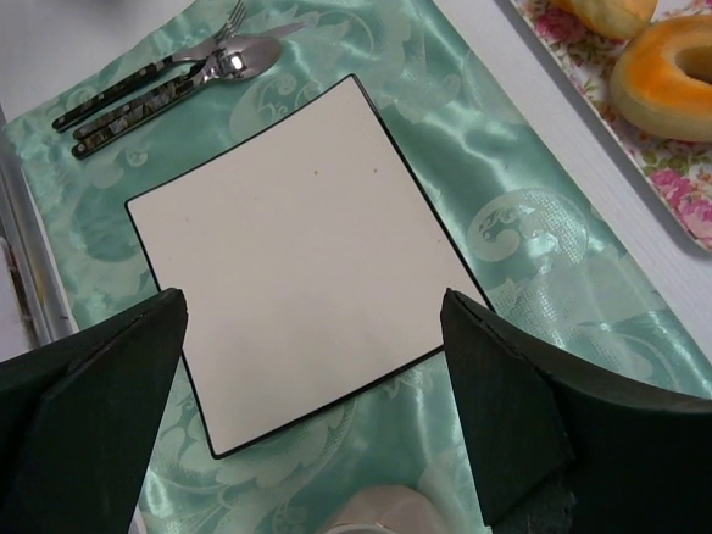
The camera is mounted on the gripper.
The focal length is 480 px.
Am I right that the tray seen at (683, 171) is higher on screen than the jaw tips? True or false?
True

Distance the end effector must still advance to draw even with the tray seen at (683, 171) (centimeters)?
About 16.5 centimeters

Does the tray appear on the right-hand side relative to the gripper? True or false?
True

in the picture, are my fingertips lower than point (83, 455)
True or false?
False

